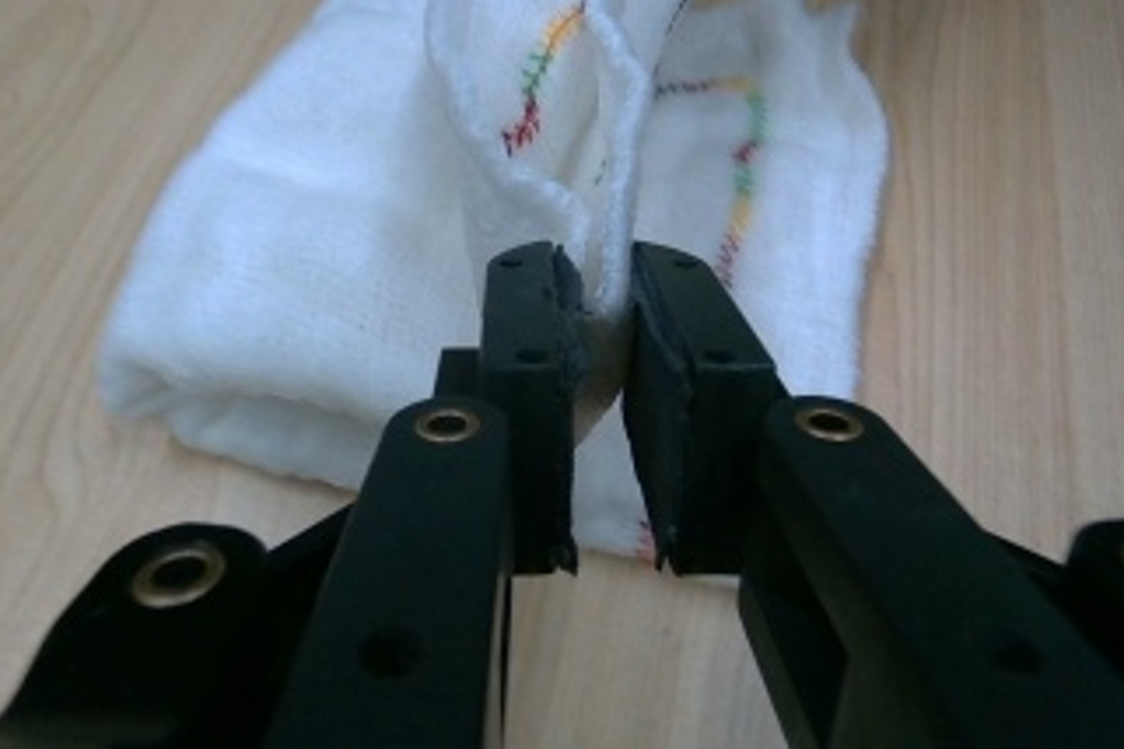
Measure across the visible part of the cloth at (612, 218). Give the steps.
Real size ≈ 14.2 cm
Endpoints: (219, 124), (862, 278)
Apparent size = √((862 − 219)² + (278 − 124)²) = 661 px
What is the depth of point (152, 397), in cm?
15.6
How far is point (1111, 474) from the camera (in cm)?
14.5
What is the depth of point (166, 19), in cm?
22.6
